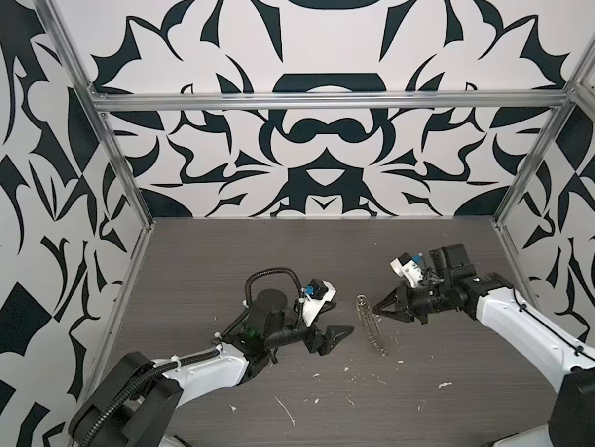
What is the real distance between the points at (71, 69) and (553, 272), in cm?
131.5
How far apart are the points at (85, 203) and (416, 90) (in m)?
0.890
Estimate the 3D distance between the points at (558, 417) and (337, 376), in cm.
50.0
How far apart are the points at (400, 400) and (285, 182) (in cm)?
70.1
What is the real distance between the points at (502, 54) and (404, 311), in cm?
65.9
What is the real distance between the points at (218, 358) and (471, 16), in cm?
87.7
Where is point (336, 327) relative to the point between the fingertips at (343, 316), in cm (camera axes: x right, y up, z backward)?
-1.9, -1.2, 6.7
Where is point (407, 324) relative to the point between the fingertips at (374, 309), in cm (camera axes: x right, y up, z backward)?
6.3, -2.5, 3.7
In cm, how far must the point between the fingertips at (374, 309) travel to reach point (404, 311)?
10.3
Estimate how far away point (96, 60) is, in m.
0.881
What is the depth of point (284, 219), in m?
1.255
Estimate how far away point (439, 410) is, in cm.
85.3
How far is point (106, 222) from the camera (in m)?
1.047
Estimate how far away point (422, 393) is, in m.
0.876
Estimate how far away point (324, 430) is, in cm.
82.7
